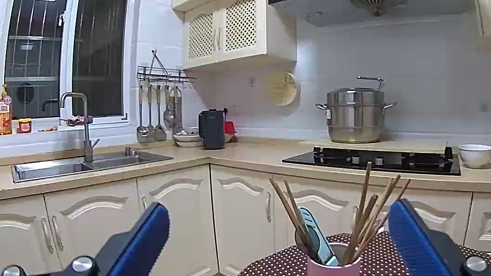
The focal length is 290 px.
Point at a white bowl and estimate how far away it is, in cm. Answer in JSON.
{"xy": [475, 155], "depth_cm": 90.0}
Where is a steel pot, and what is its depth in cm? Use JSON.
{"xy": [355, 115], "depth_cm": 122.4}
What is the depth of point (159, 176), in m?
1.201
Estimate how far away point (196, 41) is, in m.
1.879
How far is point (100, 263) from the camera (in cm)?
7.4
